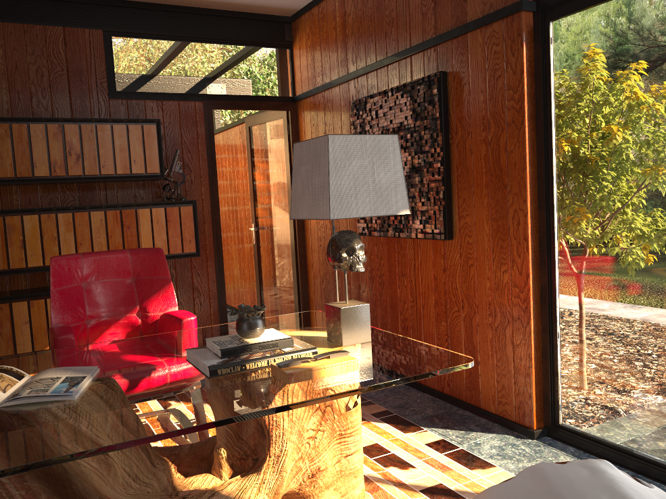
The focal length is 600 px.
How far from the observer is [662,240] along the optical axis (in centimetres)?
223

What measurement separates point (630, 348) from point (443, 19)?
1.83 metres

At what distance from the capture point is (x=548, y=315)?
273 cm

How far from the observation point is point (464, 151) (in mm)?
3035

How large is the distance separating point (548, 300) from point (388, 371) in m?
1.23

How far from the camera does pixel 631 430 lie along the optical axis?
242cm

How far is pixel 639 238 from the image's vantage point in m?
2.31

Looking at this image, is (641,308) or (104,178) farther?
(104,178)

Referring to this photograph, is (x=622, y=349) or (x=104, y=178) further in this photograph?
(x=104, y=178)

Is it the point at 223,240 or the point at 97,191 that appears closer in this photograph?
the point at 97,191

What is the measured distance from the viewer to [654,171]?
2.24 metres

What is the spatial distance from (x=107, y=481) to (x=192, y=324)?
3.39ft

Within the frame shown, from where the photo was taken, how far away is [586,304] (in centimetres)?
256

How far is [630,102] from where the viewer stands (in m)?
2.30

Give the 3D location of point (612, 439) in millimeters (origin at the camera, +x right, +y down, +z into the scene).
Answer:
(1167, 797, 2506)

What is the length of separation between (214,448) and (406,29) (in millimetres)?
2442

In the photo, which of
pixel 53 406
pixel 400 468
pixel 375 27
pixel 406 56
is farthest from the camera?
pixel 375 27

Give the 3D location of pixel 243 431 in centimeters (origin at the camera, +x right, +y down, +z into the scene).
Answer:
(-31, 64, 210)

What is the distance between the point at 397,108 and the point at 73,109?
215 centimetres

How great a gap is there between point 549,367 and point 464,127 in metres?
1.23

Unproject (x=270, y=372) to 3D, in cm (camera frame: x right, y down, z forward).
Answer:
(-19, 38, 185)

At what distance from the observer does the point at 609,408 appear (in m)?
2.50

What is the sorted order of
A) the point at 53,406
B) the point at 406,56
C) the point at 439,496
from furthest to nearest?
the point at 406,56 → the point at 439,496 → the point at 53,406
